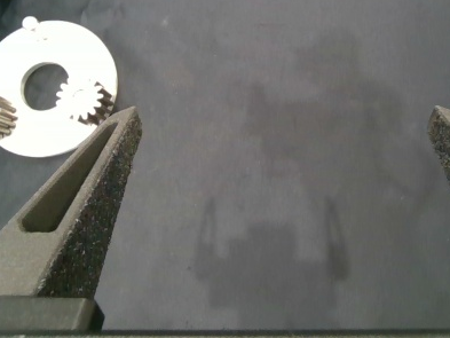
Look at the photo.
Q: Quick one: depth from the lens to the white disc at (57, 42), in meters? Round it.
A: approximately 0.37 m
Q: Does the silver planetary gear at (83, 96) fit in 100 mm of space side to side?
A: yes
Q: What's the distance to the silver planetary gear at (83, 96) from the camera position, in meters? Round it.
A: approximately 0.33 m
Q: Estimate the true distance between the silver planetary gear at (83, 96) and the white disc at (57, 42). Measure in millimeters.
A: approximately 84 mm
